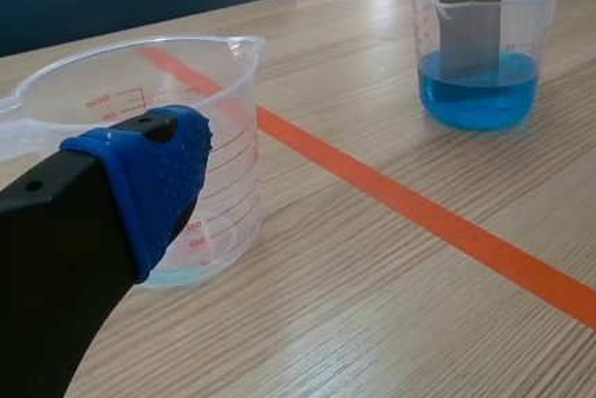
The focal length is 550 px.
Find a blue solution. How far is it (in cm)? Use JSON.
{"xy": [481, 101], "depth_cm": 33.7}
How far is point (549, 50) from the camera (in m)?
0.488
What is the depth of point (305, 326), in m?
0.211
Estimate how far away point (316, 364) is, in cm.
19.6
